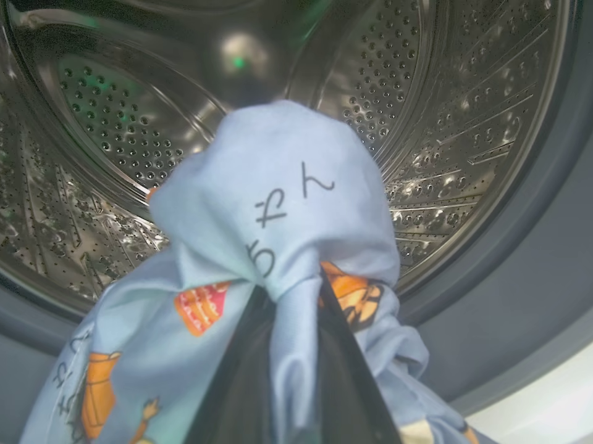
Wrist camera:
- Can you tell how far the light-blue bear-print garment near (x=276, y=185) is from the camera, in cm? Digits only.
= 8.7
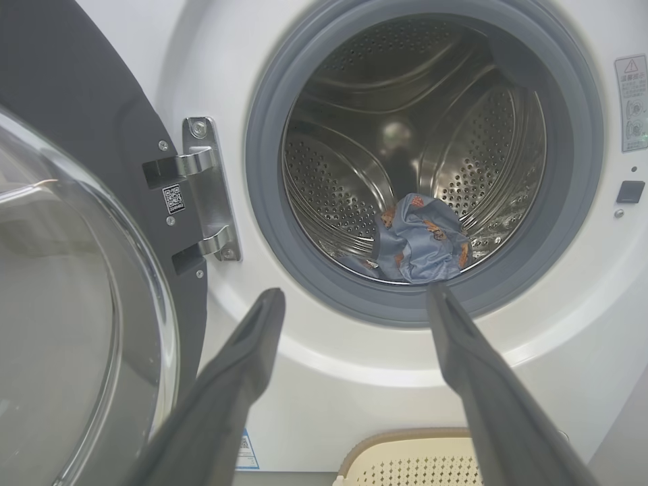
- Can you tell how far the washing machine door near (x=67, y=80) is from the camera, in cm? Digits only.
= 20.3
